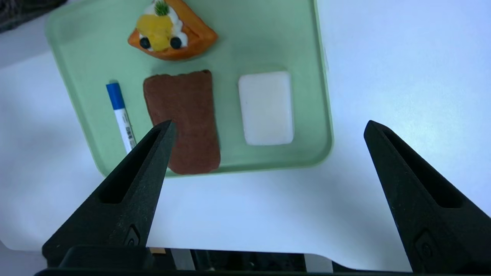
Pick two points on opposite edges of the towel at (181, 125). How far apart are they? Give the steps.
Actual size ≈ 11.8 cm
Edge pixels: (176, 75), (187, 174)
Apparent size = √((187 - 176)² + (174 - 75)²) = 100 px
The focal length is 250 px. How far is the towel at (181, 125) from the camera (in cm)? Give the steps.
Depth = focal length · actual size / apparent size = 250 · 11.8 / 100 = 29.5 cm
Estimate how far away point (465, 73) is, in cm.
24.7
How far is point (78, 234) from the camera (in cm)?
6.3
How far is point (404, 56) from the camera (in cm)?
25.8
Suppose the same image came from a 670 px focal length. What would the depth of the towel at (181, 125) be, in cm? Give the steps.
Depth = focal length · actual size / apparent size = 670 · 11.8 / 100 = 79.1 cm
